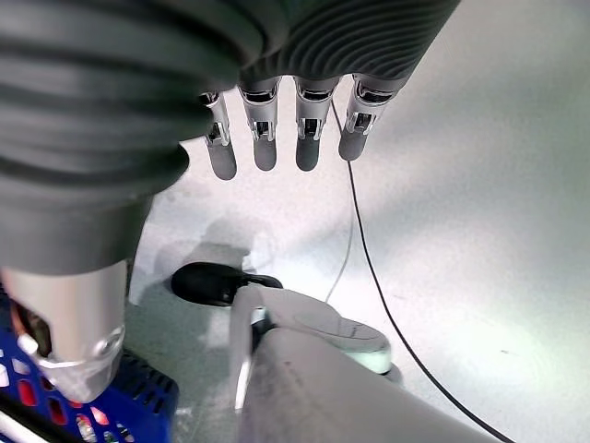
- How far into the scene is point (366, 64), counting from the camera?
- The camera is 0.080 meters from point (366, 64).
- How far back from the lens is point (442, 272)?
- About 0.558 meters from the camera.
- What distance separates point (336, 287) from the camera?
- About 0.547 meters.
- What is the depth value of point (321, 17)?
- Roughly 0.062 meters from the viewpoint.
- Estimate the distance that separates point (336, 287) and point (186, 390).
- It's about 0.324 meters.
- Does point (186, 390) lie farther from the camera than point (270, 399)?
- yes
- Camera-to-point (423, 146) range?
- Estimated at 0.581 meters.
